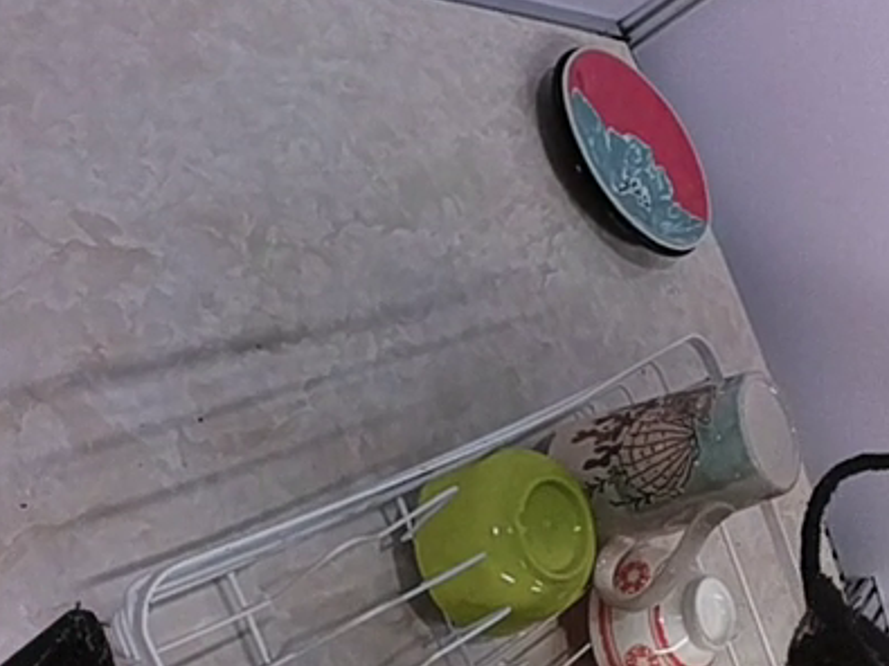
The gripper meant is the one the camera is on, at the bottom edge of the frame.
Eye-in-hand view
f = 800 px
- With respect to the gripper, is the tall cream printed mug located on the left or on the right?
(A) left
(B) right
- (B) right
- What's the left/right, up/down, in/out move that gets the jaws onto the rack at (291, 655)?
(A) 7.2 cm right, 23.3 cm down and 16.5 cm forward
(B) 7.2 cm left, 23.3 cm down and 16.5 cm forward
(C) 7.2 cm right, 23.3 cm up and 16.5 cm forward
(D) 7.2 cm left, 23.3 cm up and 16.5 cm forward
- (B) 7.2 cm left, 23.3 cm down and 16.5 cm forward
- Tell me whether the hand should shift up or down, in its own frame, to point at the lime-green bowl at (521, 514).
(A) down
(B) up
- (A) down
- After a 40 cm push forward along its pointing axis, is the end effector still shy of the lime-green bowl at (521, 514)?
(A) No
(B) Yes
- (A) No
